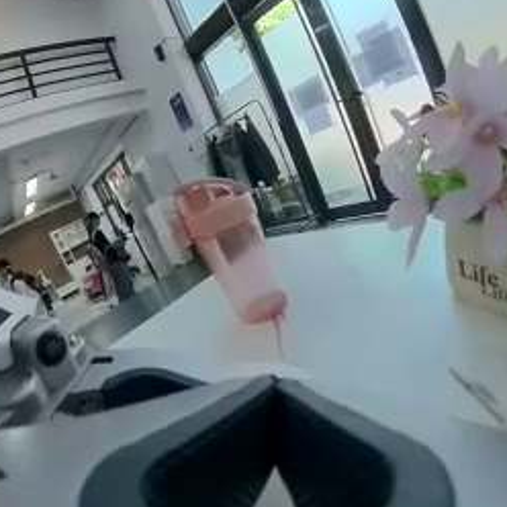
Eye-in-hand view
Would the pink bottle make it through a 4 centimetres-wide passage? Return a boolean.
false
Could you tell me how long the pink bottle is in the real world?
roughly 16.6 centimetres
